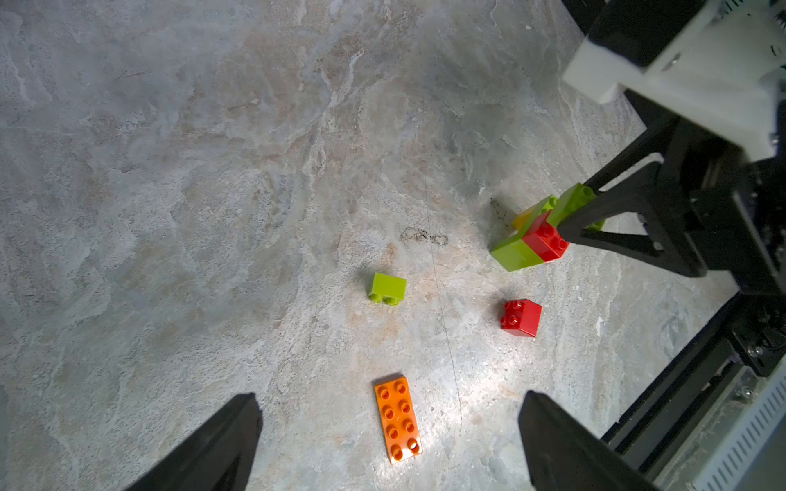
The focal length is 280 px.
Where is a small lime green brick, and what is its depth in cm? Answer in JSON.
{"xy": [389, 289], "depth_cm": 26.1}
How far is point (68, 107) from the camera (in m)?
0.27
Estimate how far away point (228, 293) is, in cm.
26.2
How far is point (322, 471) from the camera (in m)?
0.24
